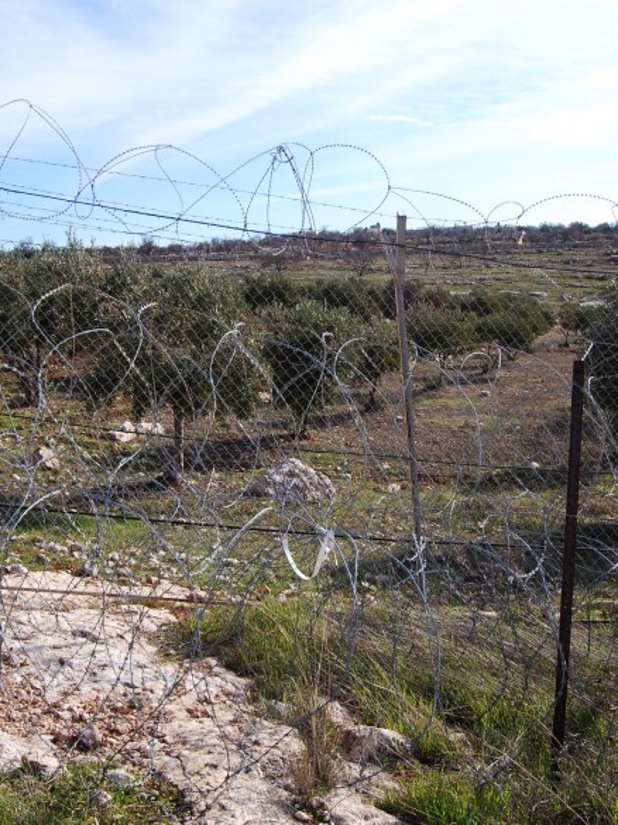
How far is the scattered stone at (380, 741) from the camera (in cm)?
366.2
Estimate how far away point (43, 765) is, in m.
3.420
